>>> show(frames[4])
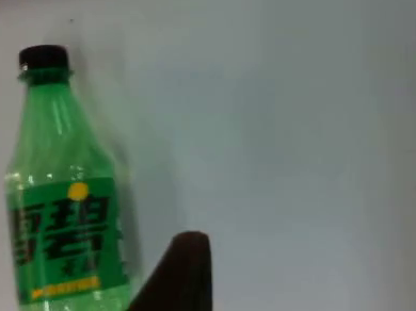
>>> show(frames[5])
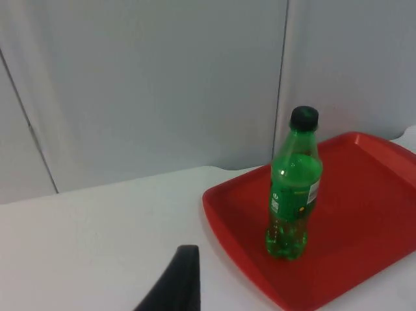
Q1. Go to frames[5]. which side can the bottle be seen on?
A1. right

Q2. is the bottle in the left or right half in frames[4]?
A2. left

